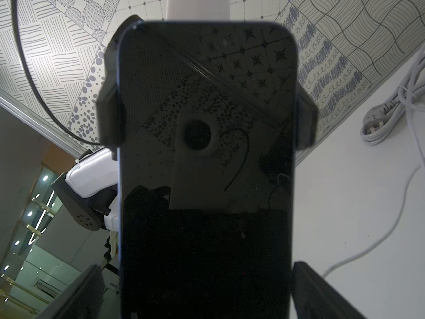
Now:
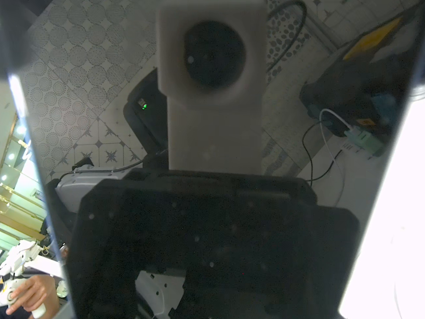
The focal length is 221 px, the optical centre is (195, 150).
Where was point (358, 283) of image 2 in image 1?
out of view
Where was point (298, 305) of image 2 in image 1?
on the gripper
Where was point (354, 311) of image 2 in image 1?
out of view
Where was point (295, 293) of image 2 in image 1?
on the gripper
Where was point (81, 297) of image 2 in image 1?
on the gripper
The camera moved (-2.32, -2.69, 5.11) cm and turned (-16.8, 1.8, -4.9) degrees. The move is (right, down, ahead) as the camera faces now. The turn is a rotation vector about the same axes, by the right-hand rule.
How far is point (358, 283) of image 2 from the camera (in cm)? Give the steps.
Match in image 1: out of view, so can't triangulate
Depth by eye: about 27.7 cm
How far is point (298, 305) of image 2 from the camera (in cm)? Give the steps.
Match in image 1: it moves with the camera, so can't triangulate
Depth by eye: about 7.1 cm
